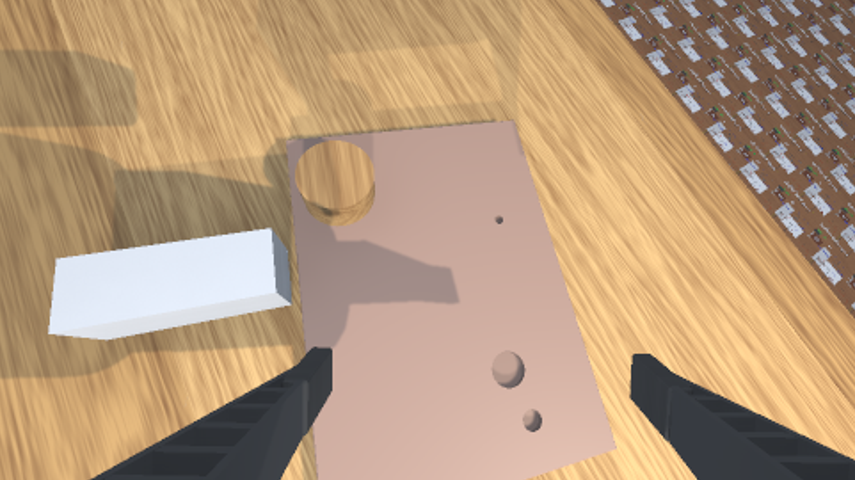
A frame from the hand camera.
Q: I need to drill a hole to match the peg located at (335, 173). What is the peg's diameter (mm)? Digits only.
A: 33
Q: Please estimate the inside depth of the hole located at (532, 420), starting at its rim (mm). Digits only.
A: 4
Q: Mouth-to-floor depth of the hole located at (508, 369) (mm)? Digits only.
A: 4
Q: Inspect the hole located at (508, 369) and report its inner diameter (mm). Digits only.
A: 16
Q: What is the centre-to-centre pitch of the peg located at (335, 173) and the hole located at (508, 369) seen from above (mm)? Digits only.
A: 114
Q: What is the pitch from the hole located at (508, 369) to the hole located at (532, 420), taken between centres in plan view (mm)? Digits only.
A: 23
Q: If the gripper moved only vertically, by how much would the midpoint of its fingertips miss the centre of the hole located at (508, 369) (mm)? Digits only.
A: 29
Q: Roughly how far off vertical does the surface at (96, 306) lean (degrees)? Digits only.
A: 90
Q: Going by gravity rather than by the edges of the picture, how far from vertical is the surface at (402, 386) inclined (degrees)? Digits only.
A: 90
